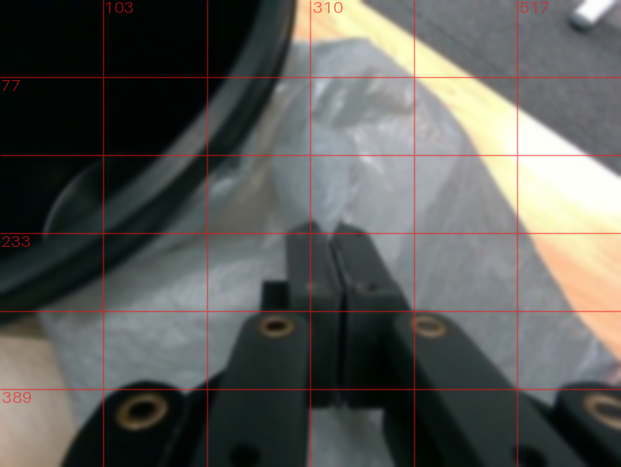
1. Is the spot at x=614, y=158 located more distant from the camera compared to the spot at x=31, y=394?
Yes.
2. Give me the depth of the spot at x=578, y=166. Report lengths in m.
Somewhere near 0.436 metres.
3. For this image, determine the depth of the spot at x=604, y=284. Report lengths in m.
0.393 metres.
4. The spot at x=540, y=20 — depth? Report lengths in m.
The depth is 1.363 metres.
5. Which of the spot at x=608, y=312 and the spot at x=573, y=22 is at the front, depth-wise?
The spot at x=608, y=312 sits closer.
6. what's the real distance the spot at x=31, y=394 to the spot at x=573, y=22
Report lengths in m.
Approximately 1.663 metres.
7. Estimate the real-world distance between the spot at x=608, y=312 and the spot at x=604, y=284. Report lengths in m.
Just about 0.025 metres.
